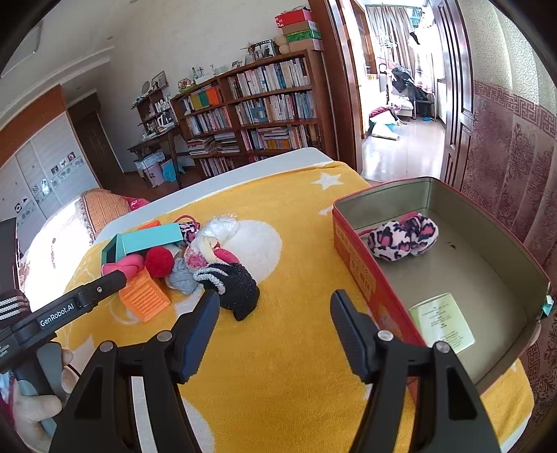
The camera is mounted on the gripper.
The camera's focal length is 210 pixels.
Question: Now determine: the pale green paper slip at (442, 322) or the surface at (255, 150), which is farther from the camera?
Answer: The surface at (255, 150)

Question: Now determine: the surface at (273, 322) or the surface at (227, 122), which is farther from the camera?
Answer: The surface at (227, 122)

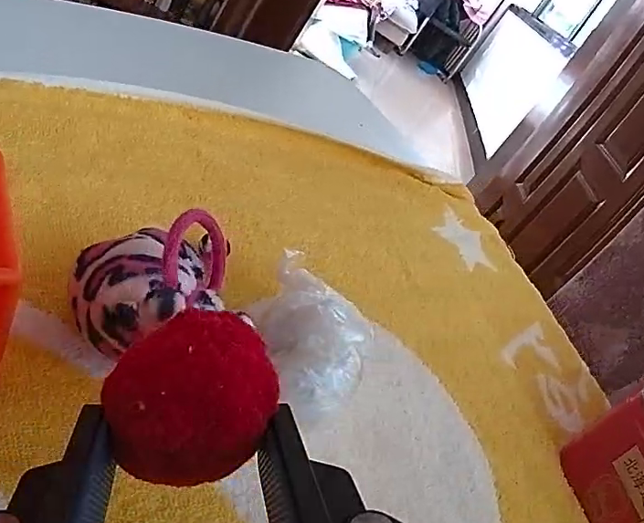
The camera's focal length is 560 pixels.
Question: Now determine: the pink striped plush toy at (145, 286) or the red pom-pom ball at (190, 397), which is farther from the camera?
Answer: The pink striped plush toy

Question: Now determine: the surface at (43, 461) or the surface at (464, 233), which is farther from the camera?
Answer: The surface at (464, 233)

